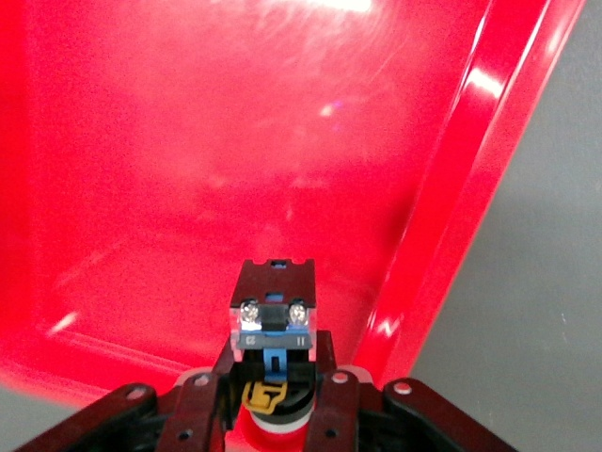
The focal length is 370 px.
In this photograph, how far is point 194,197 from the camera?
0.683 ft

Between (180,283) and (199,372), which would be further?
(180,283)

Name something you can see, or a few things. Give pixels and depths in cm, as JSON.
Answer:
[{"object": "blue-bodied button", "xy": [273, 316], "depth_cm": 12.1}]

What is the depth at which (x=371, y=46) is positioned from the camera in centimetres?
17.2

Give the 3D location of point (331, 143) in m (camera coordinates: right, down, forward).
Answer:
(0.014, -0.045, 0.190)

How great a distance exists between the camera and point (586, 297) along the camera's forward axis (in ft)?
0.679

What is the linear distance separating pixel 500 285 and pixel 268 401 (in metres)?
0.154

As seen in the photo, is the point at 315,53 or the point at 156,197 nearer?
the point at 315,53

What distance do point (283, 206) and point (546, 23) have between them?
0.465 ft

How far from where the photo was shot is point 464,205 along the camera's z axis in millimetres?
169

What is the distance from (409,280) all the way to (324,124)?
0.094 m

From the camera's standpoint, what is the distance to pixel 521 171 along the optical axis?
18.7cm

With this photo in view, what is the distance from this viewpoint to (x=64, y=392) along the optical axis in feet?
0.787

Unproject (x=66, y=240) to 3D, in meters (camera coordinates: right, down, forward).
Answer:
(-0.149, 0.007, 0.227)

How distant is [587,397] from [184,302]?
26.4cm

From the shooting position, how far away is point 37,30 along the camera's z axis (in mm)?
184

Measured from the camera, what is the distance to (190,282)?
9.00 inches

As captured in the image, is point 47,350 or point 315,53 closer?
point 315,53
